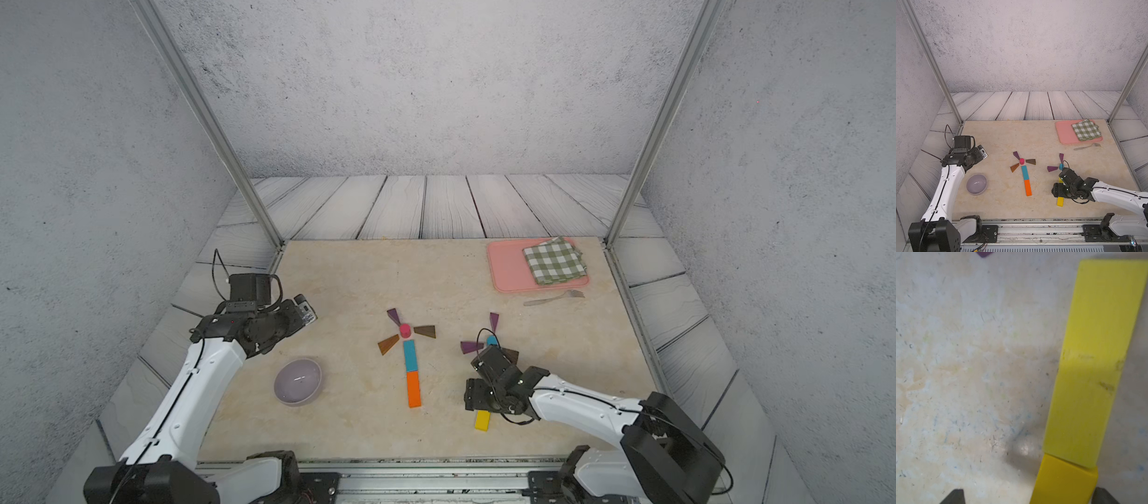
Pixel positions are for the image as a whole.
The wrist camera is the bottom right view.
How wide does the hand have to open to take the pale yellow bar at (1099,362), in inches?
Approximately 1.1 in.
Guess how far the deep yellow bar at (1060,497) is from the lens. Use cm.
It's roughly 8.9 cm from the lens.
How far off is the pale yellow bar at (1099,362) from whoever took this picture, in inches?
Maybe 3.0 in.
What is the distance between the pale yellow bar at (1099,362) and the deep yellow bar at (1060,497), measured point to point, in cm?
Close to 6.7 cm.
